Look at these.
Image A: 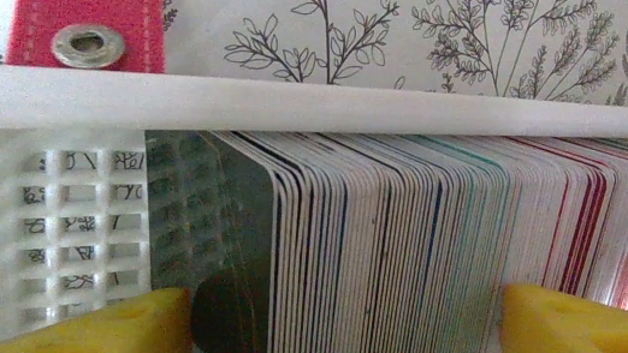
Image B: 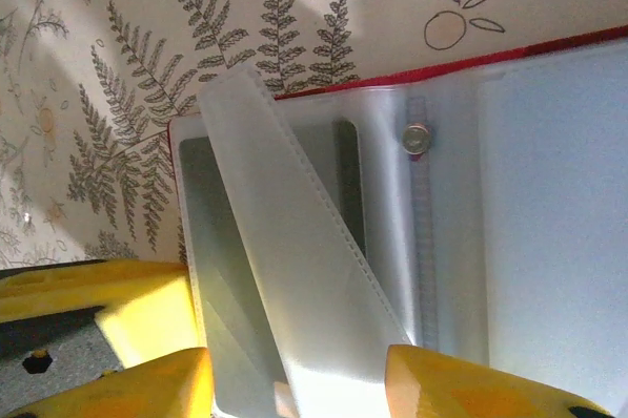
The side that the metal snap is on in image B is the right.
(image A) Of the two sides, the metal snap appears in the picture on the left.
